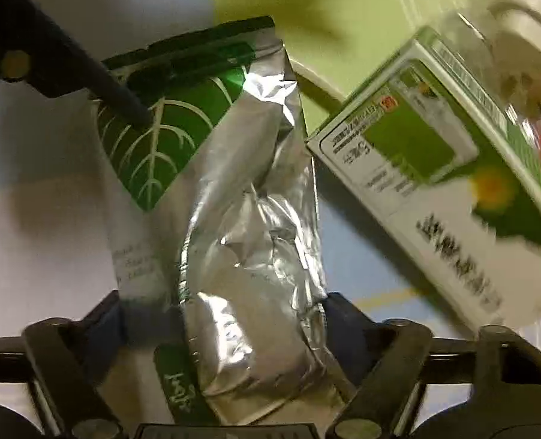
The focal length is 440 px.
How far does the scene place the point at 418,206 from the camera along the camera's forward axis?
0.16m

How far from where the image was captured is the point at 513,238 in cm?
14.6

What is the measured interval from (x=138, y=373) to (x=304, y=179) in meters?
0.09

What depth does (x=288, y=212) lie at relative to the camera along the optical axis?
0.13m

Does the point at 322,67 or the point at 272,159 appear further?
the point at 322,67

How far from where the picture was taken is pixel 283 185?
5.05 inches

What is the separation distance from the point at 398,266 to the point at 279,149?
8.2 centimetres

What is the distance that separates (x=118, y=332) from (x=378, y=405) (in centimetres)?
8.2

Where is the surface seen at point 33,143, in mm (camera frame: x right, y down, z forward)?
(-98, -31, 166)

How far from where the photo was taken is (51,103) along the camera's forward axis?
17.0cm

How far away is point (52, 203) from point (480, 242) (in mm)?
164

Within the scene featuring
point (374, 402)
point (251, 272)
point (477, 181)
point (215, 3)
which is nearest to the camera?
point (374, 402)

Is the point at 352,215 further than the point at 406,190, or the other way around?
the point at 352,215

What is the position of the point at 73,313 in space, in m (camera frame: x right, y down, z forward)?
(-0.076, 0.038, 0.160)

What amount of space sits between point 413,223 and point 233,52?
0.09 m

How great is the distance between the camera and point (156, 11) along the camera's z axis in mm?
184

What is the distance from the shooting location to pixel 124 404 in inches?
6.12

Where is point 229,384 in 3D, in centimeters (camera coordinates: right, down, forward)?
(-1.0, 4.4, 11.2)

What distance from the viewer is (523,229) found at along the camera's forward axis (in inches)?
5.62

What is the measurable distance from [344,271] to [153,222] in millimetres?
83

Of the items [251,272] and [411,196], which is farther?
[411,196]

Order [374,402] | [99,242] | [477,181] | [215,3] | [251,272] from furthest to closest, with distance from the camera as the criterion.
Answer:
1. [215,3]
2. [99,242]
3. [477,181]
4. [251,272]
5. [374,402]

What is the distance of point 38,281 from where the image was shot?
16.0 centimetres
